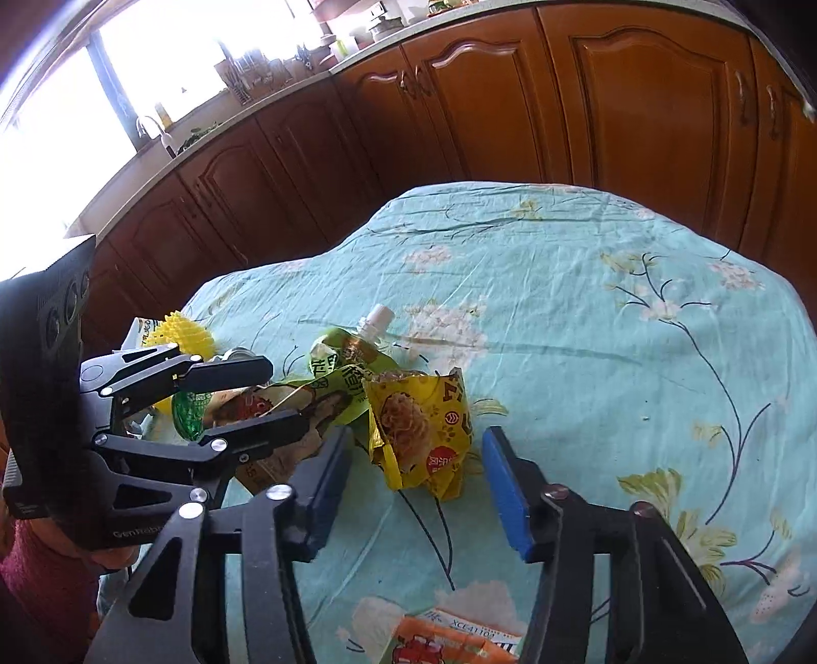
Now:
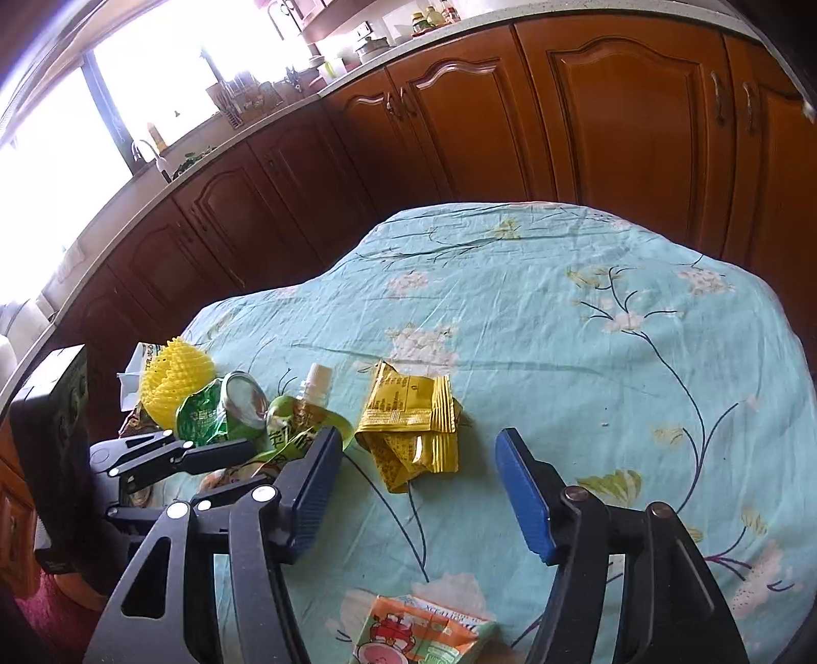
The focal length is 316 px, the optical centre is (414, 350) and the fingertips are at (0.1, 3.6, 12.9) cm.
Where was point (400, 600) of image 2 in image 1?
[427, 618]
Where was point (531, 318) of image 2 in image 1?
[564, 301]
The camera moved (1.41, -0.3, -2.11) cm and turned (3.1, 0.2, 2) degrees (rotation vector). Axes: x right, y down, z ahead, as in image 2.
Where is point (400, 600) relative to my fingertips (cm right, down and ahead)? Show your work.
Match in image 1: (427, 618)
Lens distortion: large, but it mostly cancels out here
Corrected for the turn = (427, 618) rotated by (-3.1, -0.2, -2) degrees = (437, 648)
Parallax in y = 648 − 600 = 48 px
Pixels from centre = 648 − 350 = 298 px
Depth = (focal length × move down − pixels from centre × move ahead) ÷ parallax = (316 × (-0.3) − 298 × (-2.11)) ÷ 48 = (-94.8 − (-628.78)) ÷ 48 = 533.98 ÷ 48 = 11.1 cm
Right of the camera ≈ -0.7 cm
Down from the camera ≈ 11.5 cm
Offset = (right, down, depth) − fingertips = (-0.7, 11.5, 11.1) − (0.1, 3.6, 12.9) = (-0.8, 7.9, -1.8) cm
If I closed now, would that point be between the fingertips? no
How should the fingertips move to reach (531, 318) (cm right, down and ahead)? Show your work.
Match in image 1: (564, 301)
Lens distortion: too large to triangulate
Depth by eye ≈ 20.8 cm
Right of the camera ≈ 8.1 cm
Down from the camera ≈ -2.2 cm
Offset = (right, down, depth) − fingertips = (8.1, -2.2, 20.8) − (0.1, 3.6, 12.9) = (8.0, -5.8, 7.9) cm
If I closed now, would that point be between the fingertips? no
